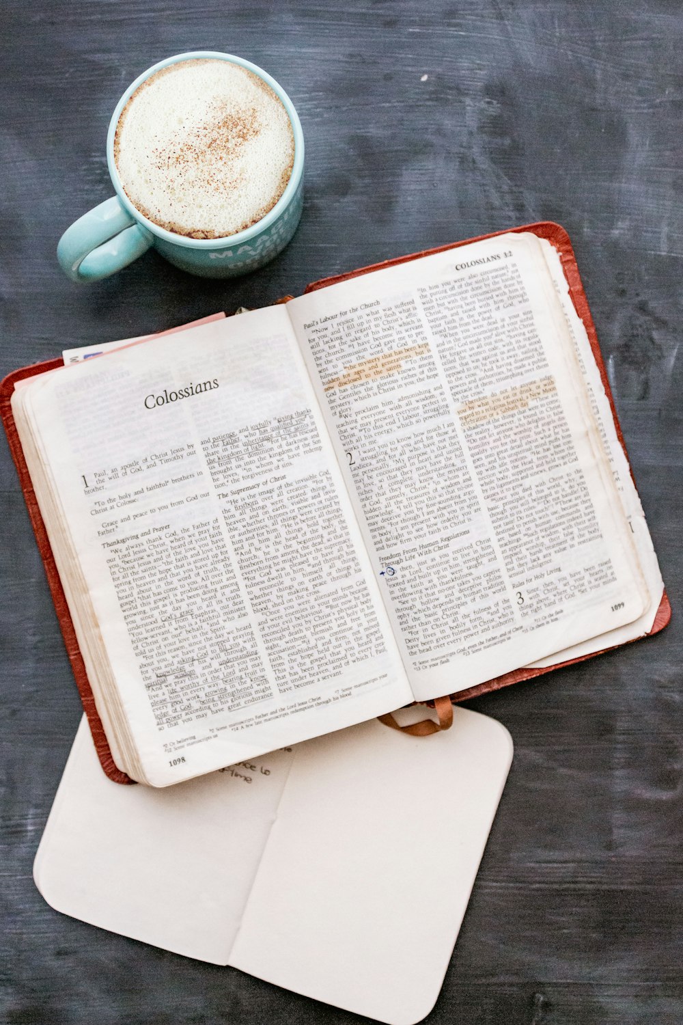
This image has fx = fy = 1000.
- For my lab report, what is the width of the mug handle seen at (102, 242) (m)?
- 0.04 m
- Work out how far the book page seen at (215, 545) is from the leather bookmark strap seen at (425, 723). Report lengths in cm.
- 14 cm
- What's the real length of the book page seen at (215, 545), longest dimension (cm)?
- 22 cm
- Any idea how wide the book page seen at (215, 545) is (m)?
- 0.15 m
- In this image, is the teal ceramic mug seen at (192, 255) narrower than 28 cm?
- Yes
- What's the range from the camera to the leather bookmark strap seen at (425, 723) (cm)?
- 53 cm
